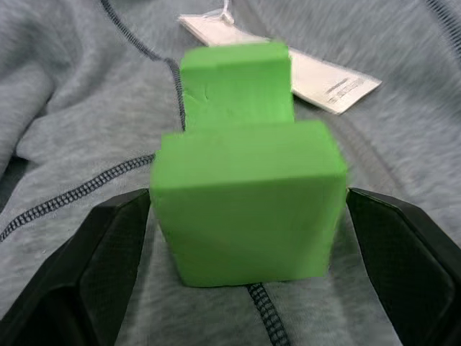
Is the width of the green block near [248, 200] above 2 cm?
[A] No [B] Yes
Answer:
[B] Yes
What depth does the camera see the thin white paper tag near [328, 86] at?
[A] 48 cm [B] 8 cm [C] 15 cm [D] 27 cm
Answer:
[C] 15 cm
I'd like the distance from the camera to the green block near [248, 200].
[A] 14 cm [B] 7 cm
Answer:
[B] 7 cm
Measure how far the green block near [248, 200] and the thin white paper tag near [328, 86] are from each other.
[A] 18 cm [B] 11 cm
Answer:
[B] 11 cm
